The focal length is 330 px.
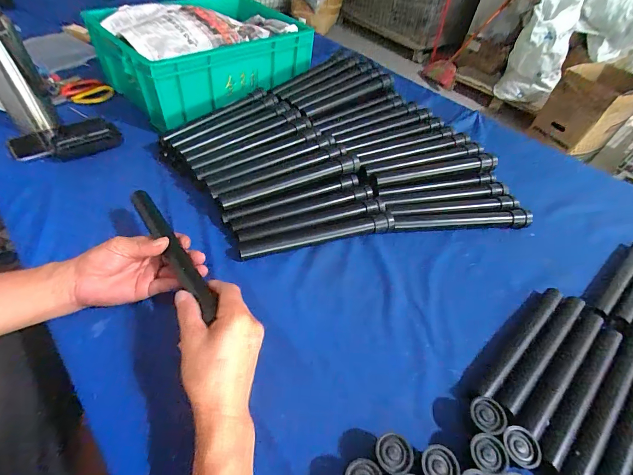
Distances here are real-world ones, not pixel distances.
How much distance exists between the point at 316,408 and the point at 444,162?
0.475m

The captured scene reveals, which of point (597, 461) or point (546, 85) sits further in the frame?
point (546, 85)

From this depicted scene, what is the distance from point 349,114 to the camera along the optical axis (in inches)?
27.51

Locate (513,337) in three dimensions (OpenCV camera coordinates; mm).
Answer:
(255, 130, 424)

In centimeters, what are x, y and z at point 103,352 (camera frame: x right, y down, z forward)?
(-25.2, 13.5, 38.5)

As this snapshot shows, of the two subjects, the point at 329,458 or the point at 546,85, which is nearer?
the point at 329,458

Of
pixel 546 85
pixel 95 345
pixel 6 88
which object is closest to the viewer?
pixel 95 345

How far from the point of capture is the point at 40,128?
605mm

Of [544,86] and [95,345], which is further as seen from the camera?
[544,86]

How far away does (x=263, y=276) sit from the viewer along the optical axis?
46.4 centimetres

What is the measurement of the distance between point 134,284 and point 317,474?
29.7cm

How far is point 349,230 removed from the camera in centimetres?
51.6

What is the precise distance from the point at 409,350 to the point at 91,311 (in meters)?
0.396

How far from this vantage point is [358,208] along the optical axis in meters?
0.543

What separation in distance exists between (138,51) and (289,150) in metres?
0.313

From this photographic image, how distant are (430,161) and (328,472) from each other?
0.515m

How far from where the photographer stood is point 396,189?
581 millimetres

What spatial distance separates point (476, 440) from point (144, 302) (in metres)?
0.409

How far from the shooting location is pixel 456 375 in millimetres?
397

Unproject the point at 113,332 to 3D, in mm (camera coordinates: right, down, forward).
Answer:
(-247, 116, 398)

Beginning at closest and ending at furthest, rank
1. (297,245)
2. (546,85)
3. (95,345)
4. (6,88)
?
(95,345) → (297,245) → (6,88) → (546,85)

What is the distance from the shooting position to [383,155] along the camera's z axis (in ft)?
2.017

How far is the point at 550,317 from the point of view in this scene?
0.440 meters
